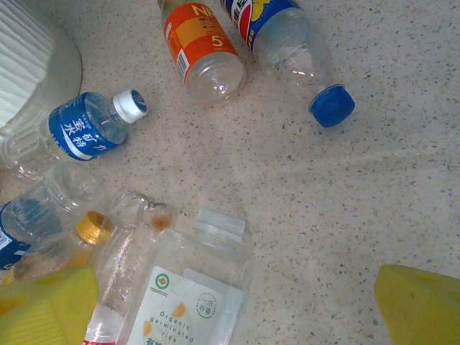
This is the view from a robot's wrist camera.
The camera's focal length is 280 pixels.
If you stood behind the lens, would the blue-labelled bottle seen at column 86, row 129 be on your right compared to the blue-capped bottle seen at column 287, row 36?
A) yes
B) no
B
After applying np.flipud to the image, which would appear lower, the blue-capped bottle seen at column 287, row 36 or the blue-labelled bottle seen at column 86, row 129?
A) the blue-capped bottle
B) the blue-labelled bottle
A
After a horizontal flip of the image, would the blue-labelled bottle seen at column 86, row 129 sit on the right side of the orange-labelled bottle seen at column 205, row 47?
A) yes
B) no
A
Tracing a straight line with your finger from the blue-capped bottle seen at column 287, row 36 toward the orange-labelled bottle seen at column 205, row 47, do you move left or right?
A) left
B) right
A
